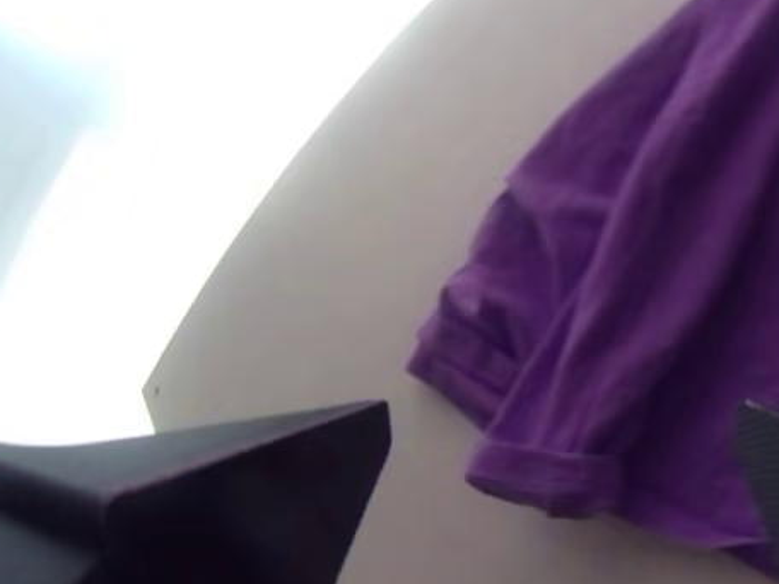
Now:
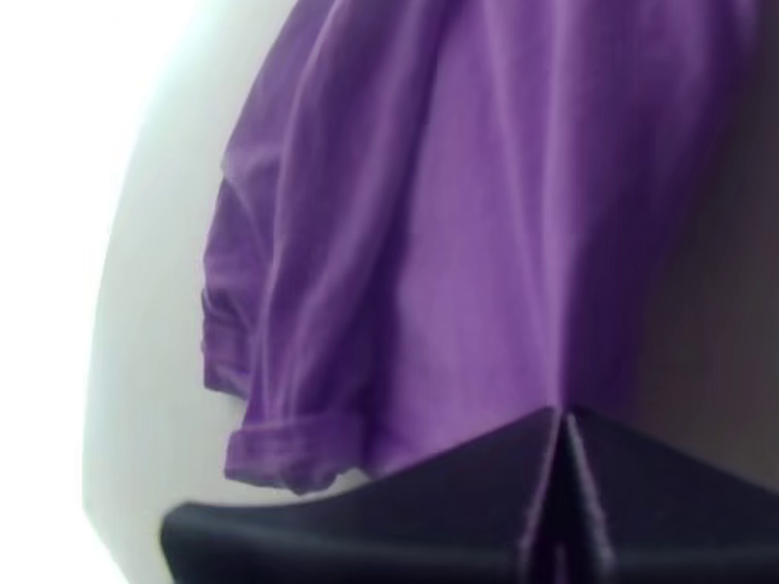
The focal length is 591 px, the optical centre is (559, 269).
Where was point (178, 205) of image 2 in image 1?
[407, 172]
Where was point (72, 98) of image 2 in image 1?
[291, 1]
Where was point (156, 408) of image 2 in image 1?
[306, 350]
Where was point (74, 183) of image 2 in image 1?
[258, 81]
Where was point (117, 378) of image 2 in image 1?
[257, 296]
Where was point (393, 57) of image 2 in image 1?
[738, 176]
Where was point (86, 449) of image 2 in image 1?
[177, 342]
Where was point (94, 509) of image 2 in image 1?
[162, 401]
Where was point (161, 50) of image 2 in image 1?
[411, 4]
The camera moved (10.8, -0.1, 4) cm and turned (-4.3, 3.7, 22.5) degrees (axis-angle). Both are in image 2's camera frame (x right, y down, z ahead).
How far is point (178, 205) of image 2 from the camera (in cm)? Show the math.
Match in image 1: (407, 172)
Lens distortion: too large to triangulate
Estimated depth: about 34.1 cm
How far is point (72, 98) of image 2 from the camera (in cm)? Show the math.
Match in image 1: (291, 1)
Lens distortion: too large to triangulate
Estimated depth: about 44.0 cm
